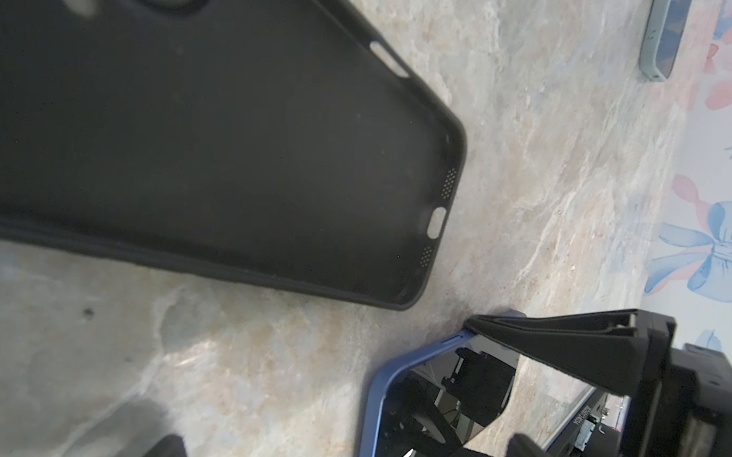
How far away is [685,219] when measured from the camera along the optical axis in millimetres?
603

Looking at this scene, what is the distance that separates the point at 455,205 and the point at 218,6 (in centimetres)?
12.1

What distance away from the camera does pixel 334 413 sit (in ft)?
0.454

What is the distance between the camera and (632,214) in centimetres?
42.2

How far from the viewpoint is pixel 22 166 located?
0.063 metres

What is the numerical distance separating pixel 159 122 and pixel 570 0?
225 mm

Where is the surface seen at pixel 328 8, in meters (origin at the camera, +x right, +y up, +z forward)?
(-0.011, 0.057, 0.102)

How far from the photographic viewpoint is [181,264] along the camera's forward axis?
0.280 feet

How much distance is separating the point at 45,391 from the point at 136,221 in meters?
0.040

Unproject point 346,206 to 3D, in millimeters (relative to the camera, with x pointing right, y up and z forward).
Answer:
(-7, 7, 120)

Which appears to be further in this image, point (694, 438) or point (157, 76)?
point (694, 438)

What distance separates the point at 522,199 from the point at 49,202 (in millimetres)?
215

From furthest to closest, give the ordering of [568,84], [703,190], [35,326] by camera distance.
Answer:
[703,190]
[568,84]
[35,326]

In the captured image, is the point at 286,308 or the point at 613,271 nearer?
the point at 286,308

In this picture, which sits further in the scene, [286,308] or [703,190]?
[703,190]

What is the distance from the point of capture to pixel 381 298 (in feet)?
0.454

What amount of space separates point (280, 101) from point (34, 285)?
6.8 cm

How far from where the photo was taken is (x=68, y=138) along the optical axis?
0.222ft

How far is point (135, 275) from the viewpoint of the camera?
3.18 inches

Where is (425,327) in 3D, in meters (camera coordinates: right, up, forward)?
(0.028, -0.045, 0.172)

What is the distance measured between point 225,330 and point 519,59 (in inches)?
6.92

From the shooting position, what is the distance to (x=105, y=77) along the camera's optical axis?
70 mm

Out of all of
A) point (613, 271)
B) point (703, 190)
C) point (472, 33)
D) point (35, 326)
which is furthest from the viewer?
point (703, 190)
